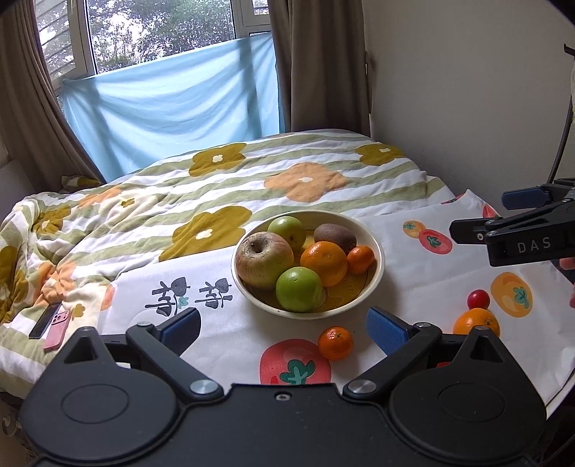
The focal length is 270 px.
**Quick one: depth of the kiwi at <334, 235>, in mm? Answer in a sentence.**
Seen from the camera, the kiwi at <334, 235> lies at a depth of 363 mm.

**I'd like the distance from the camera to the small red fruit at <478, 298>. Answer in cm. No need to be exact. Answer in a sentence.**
The small red fruit at <478, 298> has a depth from the camera of 27 cm.

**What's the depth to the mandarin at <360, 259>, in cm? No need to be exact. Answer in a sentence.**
Measured from the camera, the mandarin at <360, 259> is 33 cm away.

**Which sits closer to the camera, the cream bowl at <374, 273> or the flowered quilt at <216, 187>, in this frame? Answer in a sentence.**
Of the cream bowl at <374, 273> and the flowered quilt at <216, 187>, the lower depth value goes to the cream bowl.

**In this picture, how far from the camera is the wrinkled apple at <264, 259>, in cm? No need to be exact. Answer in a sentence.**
The wrinkled apple at <264, 259> appears at a camera distance of 31 cm.

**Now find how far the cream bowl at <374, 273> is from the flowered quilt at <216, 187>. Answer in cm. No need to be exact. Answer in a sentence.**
The Euclidean distance from the flowered quilt at <216, 187> to the cream bowl at <374, 273> measures 79 cm.

